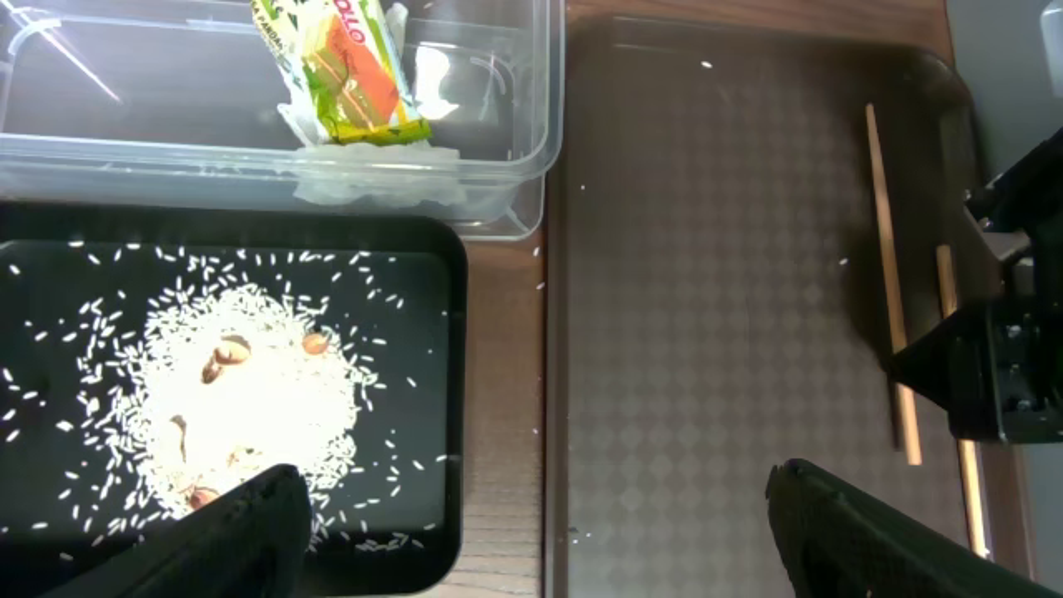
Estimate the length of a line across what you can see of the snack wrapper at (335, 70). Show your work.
True size: about 5.6 cm
Opposite edges: (287, 87), (394, 50)
Apparent size = sqrt((394 - 287)^2 + (87 - 50)^2) = 113 px
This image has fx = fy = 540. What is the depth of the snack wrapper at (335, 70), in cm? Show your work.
Distance from the camera = focal length * true size / apparent size = 540 * 5.6 / 113 = 26.8 cm
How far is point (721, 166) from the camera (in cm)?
35.4
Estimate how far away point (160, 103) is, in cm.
31.7
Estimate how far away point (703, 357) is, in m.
0.331
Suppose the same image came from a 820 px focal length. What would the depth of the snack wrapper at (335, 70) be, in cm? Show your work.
Distance from the camera = focal length * true size / apparent size = 820 * 5.6 / 113 = 40.6 cm
